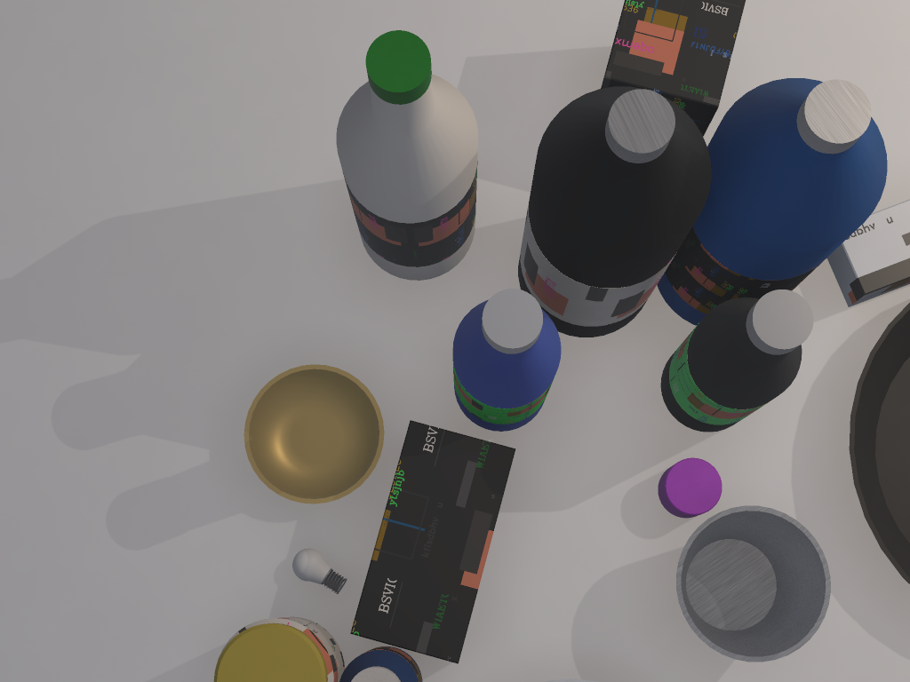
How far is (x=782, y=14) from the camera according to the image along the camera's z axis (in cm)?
101.1

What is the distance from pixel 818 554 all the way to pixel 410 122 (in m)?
0.357

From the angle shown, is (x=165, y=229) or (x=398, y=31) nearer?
(x=398, y=31)

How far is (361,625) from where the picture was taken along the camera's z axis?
0.869 metres

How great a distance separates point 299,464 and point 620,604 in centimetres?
22.1

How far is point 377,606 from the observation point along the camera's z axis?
2.858ft

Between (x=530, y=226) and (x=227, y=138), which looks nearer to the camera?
(x=530, y=226)

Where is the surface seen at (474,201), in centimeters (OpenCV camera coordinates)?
(1.2, -8.3, 89.8)

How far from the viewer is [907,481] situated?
953mm

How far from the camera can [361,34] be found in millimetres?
1010

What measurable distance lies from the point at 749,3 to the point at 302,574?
480mm

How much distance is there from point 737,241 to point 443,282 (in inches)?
10.14

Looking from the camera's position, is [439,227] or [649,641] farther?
[649,641]

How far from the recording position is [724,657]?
3.079 ft

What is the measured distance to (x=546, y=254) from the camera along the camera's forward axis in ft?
2.674

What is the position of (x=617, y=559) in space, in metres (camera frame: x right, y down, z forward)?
(0.102, 0.138, 0.949)

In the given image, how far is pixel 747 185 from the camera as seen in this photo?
73.2 cm
